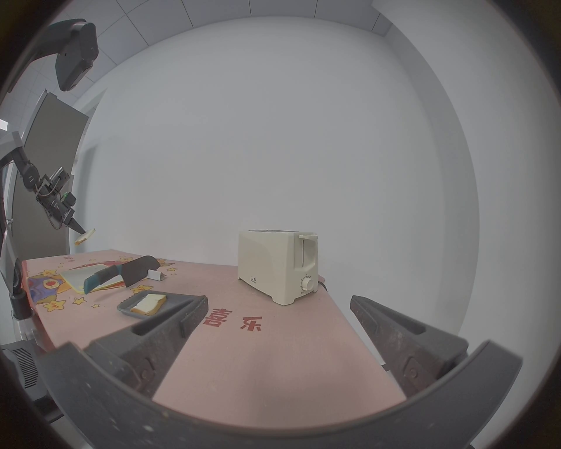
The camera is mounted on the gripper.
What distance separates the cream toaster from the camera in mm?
322 millimeters
